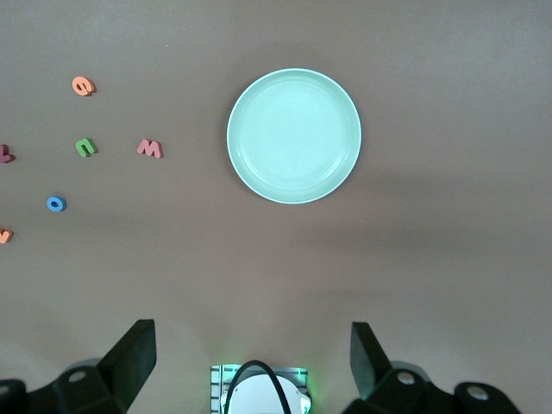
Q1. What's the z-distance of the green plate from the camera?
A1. ~50.8 cm.

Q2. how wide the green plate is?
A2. ~19.8 cm.

